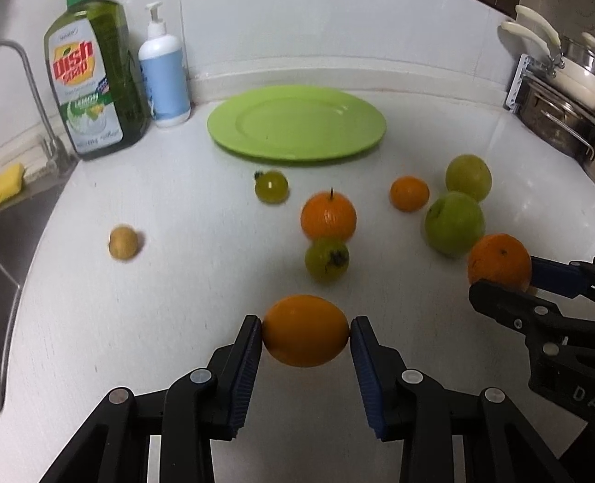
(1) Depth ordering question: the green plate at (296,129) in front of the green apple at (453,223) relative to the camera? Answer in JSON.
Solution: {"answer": false}
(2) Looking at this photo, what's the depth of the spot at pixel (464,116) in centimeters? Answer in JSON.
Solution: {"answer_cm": 42.6}
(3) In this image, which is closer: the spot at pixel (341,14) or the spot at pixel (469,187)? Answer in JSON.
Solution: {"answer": "spot at pixel (469,187)"}
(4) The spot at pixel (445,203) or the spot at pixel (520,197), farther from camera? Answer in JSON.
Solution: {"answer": "spot at pixel (520,197)"}
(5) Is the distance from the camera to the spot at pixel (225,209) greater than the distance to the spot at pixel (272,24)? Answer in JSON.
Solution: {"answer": false}
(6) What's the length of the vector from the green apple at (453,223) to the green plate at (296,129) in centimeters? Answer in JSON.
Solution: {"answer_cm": 22.4}
